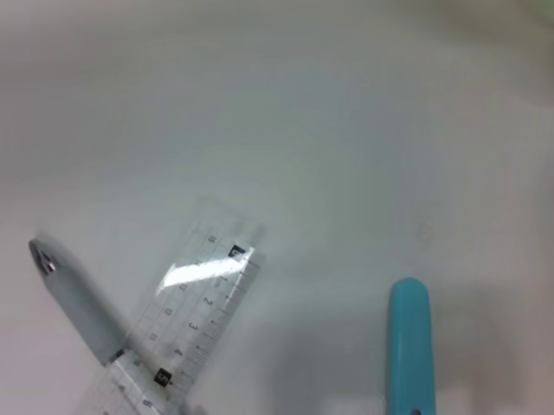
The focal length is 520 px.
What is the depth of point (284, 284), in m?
0.205
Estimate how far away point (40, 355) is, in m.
0.191
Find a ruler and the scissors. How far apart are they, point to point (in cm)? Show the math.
Ruler: at (186, 316), depth: about 19.6 cm
Scissors: at (409, 341), depth: about 19.8 cm
Gap in the image plane: about 8.4 cm
Depth gap = 19.8 - 19.6 = 0.2 cm
Straight-line distance = sqrt(gap in the image plane^2 + depth gap^2) = sqrt(8.4^2 + 0.2^2) = 8.4 cm
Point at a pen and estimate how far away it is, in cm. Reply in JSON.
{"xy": [74, 298], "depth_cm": 19.0}
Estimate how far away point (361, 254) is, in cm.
21.1
